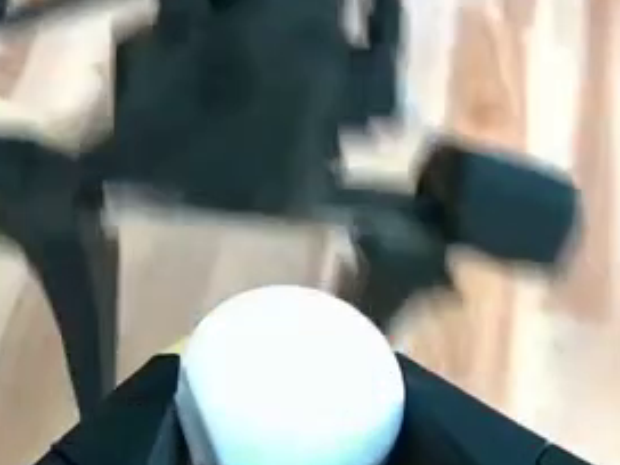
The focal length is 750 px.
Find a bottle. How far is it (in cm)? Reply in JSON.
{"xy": [290, 447], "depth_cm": 8.6}
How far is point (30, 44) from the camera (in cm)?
36.5
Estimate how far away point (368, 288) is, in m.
0.217
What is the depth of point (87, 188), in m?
0.206
